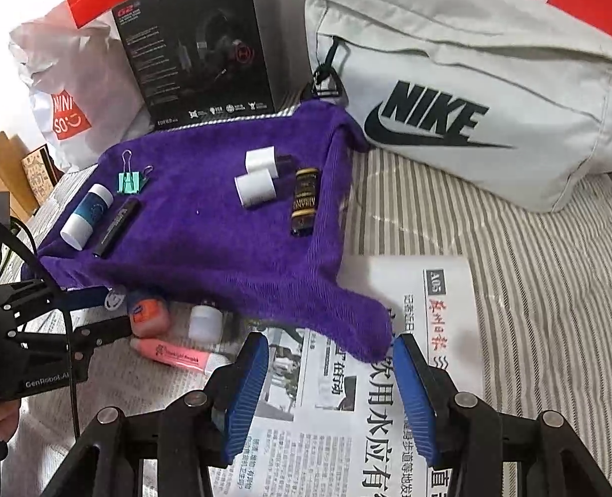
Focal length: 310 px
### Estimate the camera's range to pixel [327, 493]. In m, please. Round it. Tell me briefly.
The camera sees pixel [327, 493] at a depth of 0.13 m.

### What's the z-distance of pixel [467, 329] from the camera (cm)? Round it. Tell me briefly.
The camera sees pixel [467, 329] at a depth of 17 cm.

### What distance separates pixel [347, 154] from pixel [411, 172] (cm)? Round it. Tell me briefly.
The segment joining pixel [347, 154] and pixel [411, 172] has a length of 7 cm.

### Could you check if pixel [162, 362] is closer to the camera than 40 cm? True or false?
True

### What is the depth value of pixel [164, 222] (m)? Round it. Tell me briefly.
Pixel [164, 222] lies at roughly 0.29 m from the camera.

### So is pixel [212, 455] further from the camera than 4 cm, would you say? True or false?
True

